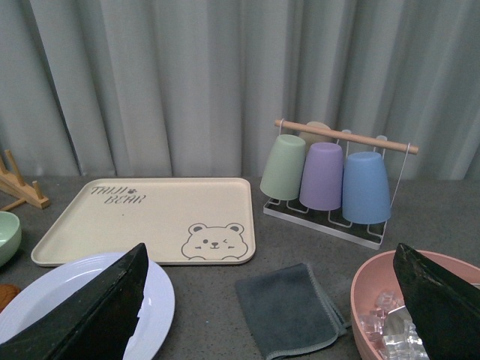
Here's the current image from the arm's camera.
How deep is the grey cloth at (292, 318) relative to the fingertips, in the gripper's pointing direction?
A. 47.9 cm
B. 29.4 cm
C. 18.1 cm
C
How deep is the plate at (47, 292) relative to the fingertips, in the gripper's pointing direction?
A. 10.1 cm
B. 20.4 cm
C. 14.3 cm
B
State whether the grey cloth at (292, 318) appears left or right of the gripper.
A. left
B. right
B
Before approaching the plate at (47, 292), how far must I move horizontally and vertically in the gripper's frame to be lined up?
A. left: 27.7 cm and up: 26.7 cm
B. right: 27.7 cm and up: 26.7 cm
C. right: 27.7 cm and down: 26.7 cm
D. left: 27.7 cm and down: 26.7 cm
D
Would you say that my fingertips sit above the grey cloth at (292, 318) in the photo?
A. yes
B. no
A
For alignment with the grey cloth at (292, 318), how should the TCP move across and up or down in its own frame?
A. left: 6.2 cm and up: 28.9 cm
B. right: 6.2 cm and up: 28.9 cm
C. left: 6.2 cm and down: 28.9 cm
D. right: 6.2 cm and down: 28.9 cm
D
